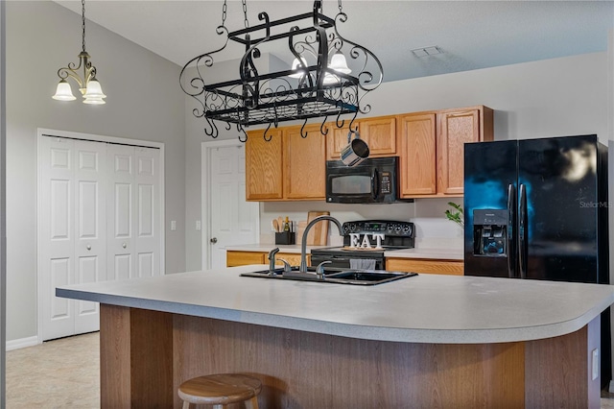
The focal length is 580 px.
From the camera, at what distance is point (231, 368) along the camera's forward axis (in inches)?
105

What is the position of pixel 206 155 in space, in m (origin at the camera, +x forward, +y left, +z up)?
(6.57, 1.14, 0.56)

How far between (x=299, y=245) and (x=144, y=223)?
6.03 ft

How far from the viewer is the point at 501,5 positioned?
4355 mm

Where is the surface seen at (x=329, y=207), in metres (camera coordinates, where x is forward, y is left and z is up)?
(5.68, -0.22, -0.03)

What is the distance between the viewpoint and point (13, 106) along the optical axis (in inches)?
200

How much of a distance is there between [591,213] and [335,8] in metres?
2.59

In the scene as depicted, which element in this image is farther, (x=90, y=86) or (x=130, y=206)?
(x=130, y=206)

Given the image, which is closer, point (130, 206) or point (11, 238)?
point (11, 238)

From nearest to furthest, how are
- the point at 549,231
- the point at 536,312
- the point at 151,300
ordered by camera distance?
the point at 536,312 < the point at 151,300 < the point at 549,231

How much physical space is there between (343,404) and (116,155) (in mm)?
4415

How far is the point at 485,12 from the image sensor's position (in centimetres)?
447

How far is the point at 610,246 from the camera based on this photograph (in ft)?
13.0

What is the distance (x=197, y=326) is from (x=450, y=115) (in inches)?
113

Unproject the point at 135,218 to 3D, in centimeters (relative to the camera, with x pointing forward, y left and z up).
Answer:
(621, 184, -15)

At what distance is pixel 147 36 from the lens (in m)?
5.98

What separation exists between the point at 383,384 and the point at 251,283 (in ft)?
2.75

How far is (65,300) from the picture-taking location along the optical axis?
18.1 ft

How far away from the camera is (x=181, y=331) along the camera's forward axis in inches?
111

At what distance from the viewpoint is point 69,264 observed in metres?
5.57

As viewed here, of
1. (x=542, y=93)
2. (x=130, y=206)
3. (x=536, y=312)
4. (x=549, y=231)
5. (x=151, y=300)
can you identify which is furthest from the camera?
(x=130, y=206)

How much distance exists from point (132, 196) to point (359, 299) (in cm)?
445
